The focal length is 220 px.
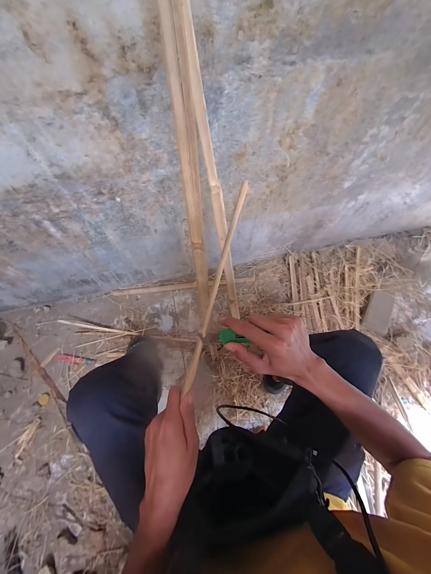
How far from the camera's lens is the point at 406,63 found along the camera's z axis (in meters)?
0.51

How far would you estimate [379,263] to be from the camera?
106.0cm

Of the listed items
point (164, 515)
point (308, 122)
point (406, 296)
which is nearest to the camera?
point (164, 515)

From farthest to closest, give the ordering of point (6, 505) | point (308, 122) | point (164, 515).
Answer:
point (6, 505) > point (308, 122) > point (164, 515)

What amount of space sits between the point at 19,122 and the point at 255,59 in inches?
19.25

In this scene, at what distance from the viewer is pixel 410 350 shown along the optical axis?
2.993ft

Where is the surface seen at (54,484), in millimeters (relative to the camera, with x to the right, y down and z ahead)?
(-560, 690, 779)

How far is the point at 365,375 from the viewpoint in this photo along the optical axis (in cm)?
43.3

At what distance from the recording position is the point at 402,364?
90.1cm

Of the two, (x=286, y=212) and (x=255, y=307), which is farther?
(x=255, y=307)

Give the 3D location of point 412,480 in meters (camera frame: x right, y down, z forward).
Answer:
(0.268, 0.264, 0.304)

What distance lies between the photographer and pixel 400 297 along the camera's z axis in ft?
3.38

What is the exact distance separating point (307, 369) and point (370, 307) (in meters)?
0.83

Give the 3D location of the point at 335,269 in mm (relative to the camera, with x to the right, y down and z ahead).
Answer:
(571, -84, 1066)

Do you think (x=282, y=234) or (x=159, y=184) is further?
(x=282, y=234)

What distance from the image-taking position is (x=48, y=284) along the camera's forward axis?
93.8 centimetres

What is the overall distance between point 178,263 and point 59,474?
90.0 centimetres

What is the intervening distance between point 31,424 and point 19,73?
1.06 metres

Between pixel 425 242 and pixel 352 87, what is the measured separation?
102.2cm

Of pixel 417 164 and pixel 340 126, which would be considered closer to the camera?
pixel 340 126

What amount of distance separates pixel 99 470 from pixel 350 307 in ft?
3.38

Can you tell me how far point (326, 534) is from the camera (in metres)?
0.26

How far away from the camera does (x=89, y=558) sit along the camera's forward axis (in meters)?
0.69
